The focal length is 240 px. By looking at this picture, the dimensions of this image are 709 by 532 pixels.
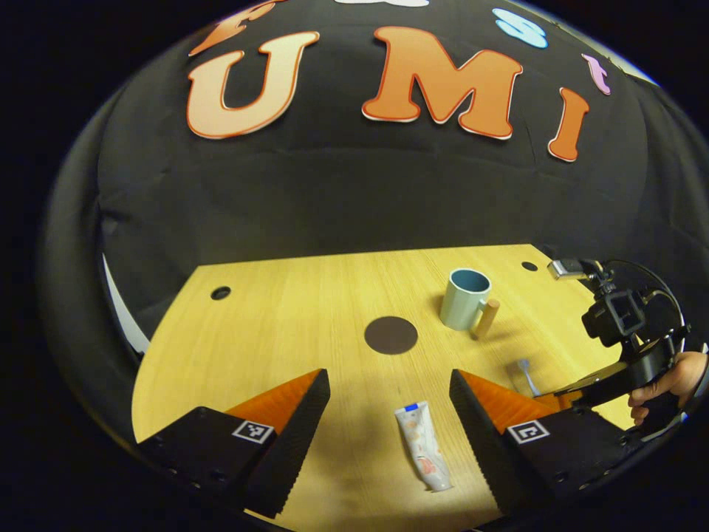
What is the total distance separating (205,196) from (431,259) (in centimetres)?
59.9

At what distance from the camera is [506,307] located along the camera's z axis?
419 millimetres

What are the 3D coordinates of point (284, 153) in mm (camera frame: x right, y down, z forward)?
(-152, -260, 422)

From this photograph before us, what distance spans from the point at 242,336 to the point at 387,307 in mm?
290

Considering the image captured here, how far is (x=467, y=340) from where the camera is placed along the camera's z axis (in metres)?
0.360

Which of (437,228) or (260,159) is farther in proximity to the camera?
(437,228)

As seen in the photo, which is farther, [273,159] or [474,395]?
[273,159]

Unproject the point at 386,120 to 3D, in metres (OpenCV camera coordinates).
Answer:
(0.051, -0.333, 0.388)

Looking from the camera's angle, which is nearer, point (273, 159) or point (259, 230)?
point (273, 159)

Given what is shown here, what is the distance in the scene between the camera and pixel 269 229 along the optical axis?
53.7 centimetres

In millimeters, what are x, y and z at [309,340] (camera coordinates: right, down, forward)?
(-82, 146, 387)

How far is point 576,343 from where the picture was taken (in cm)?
29.3

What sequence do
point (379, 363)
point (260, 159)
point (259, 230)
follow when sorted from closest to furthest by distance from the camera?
point (379, 363), point (260, 159), point (259, 230)

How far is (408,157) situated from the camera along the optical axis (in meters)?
0.447

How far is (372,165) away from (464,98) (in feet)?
0.913

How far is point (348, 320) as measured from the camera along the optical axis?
42.8 cm

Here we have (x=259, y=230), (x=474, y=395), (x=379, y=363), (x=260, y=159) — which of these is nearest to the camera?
(x=474, y=395)

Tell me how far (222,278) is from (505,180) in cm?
79.2

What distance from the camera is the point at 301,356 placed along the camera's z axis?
14.06 inches

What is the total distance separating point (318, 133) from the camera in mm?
401

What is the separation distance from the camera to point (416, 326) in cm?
40.3

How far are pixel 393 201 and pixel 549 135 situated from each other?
515 millimetres

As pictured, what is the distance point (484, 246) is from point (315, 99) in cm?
64.2
